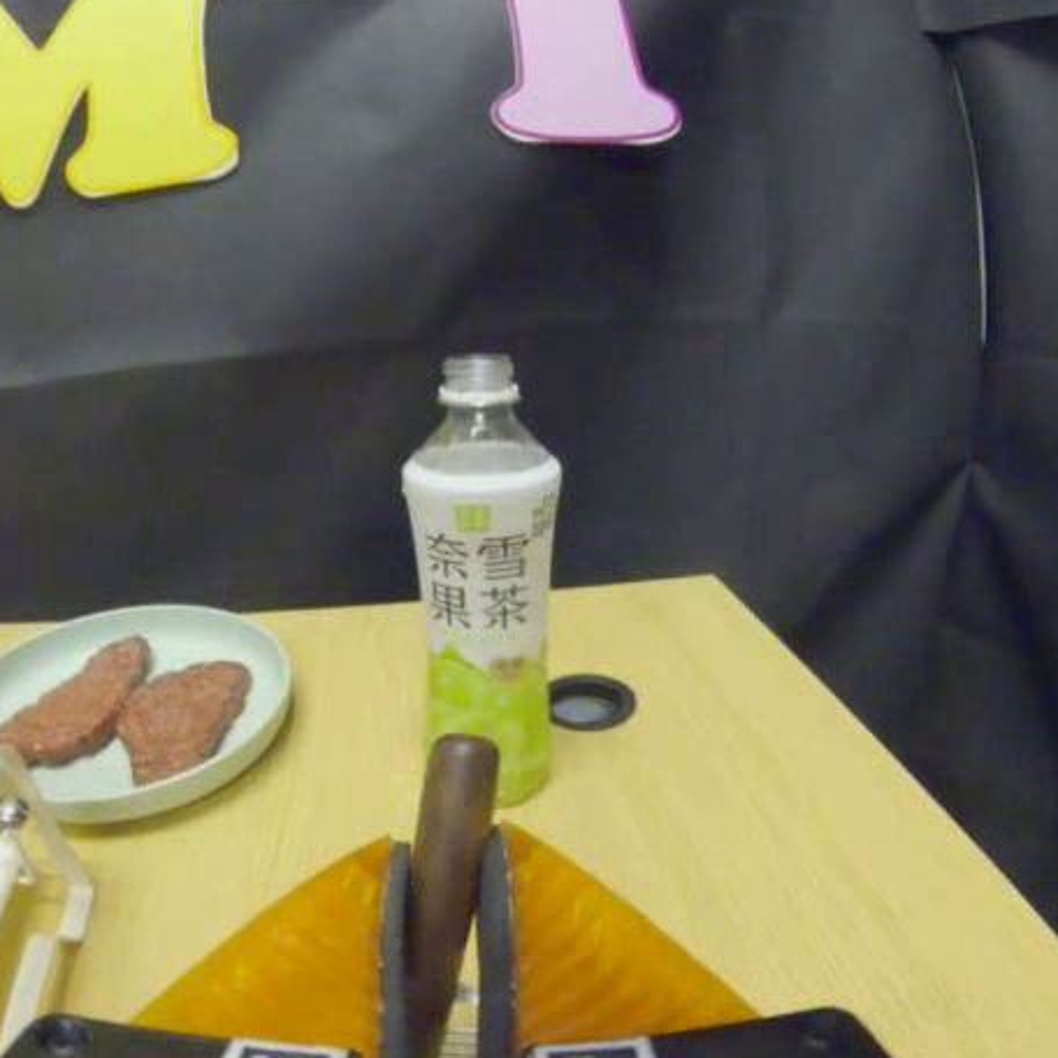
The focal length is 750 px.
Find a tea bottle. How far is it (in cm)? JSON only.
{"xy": [486, 574], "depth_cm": 26.9}
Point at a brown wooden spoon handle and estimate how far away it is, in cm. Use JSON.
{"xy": [451, 831], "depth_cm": 13.0}
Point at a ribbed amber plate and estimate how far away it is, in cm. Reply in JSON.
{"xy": [595, 959], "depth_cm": 9.5}
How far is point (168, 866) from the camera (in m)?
0.281
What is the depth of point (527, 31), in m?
0.479
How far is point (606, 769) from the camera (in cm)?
34.6
